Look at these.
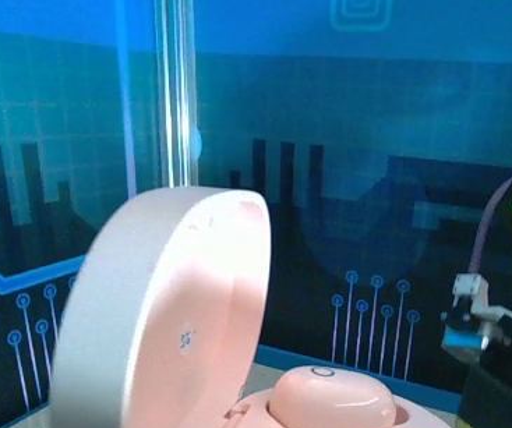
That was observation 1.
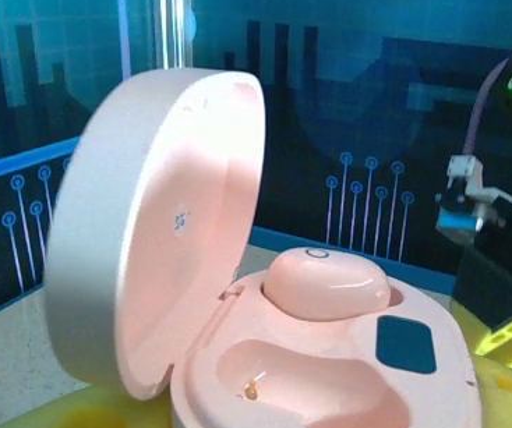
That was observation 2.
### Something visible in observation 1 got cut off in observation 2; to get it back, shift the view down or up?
up

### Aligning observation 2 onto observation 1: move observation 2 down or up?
down

